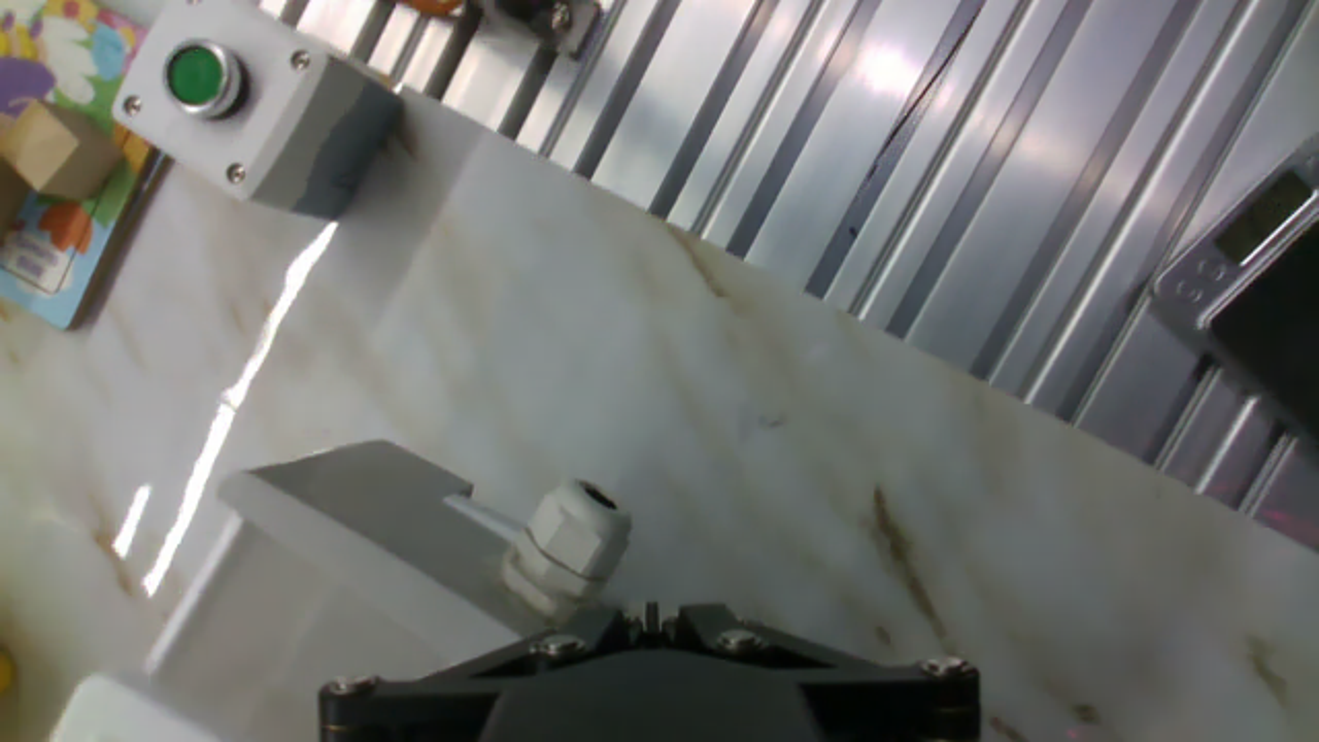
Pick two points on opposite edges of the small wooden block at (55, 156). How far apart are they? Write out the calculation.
True size ≈ 3.9 cm
Endpoints: (31, 186), (88, 118)
Size in the image = √((88 − 31)² + (186 − 118)²) = 89 px
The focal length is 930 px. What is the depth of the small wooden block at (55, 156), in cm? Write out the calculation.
Distance = focal length × true size / size in the image = 930 × 3.9 / 89 = 40.8 cm
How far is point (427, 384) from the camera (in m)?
0.436
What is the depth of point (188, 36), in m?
0.368
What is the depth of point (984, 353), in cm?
40.6
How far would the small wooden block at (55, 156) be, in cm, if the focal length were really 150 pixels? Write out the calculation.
Distance = focal length × true size / size in the image = 150 × 3.9 / 89 = 6.6 cm
